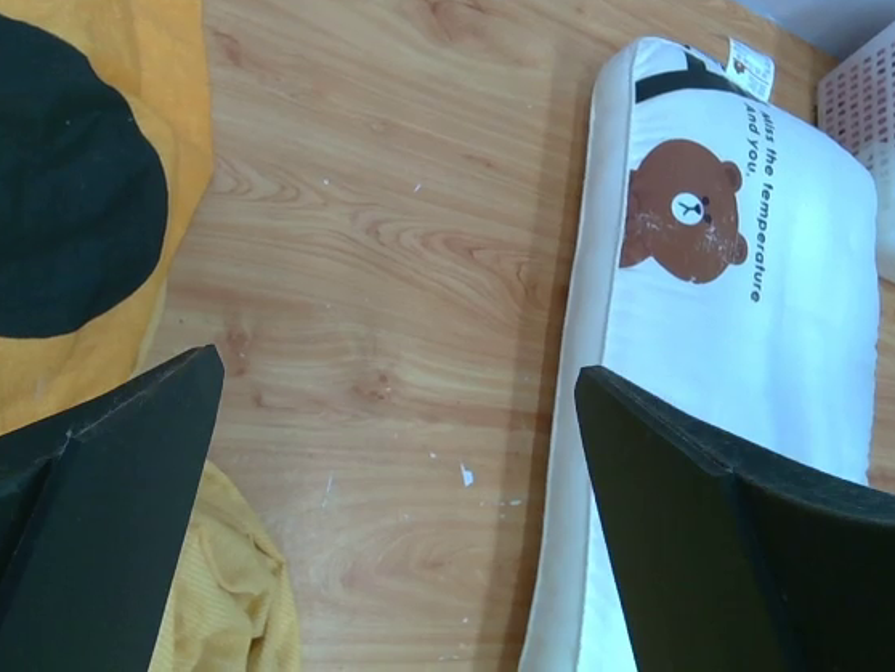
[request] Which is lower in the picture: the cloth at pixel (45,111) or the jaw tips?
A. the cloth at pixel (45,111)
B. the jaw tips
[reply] B
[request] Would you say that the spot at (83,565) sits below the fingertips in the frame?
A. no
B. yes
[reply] B
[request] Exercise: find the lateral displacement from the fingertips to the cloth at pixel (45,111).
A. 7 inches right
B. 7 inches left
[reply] B
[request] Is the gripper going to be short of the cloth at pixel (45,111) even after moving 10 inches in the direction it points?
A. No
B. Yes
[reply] A
